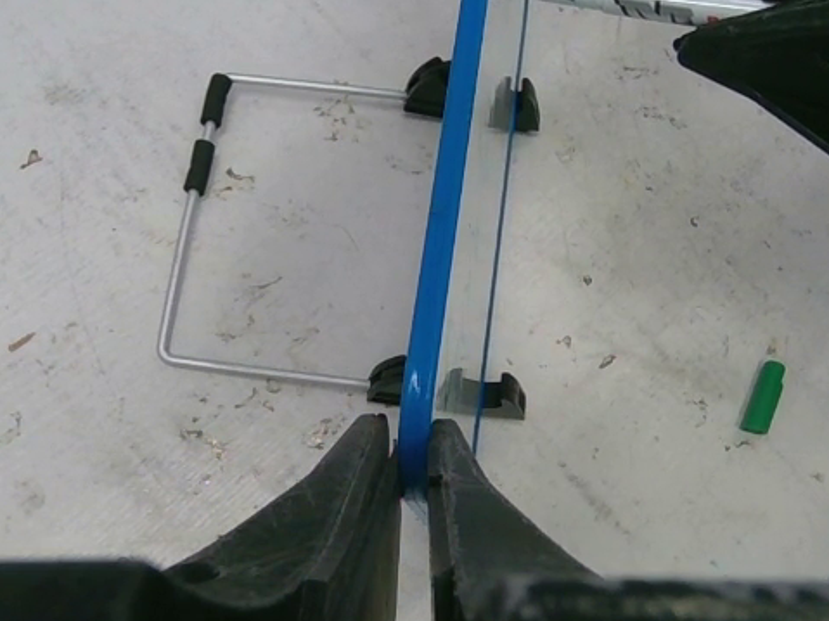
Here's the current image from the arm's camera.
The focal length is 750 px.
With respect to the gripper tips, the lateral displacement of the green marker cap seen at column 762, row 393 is 174 mm to the right.
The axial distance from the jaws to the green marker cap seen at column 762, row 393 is 149 mm.
